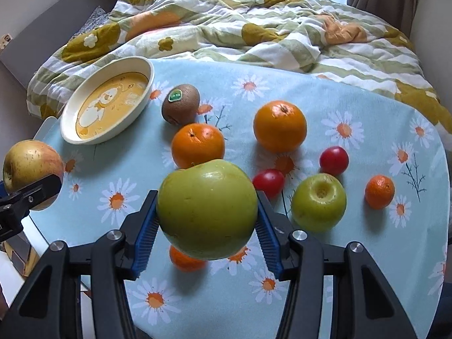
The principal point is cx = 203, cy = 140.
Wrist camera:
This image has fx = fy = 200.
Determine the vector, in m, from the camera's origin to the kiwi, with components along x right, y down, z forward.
-0.029, -0.054, 0.249
